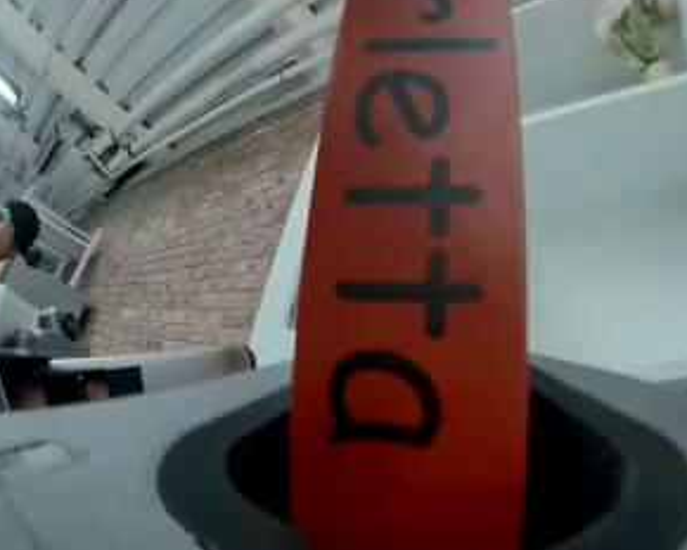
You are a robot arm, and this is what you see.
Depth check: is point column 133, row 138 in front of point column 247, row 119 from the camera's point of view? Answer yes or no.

no

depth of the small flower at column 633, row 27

36.2 cm

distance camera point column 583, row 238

52.3 cm

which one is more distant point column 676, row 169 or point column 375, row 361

point column 676, row 169

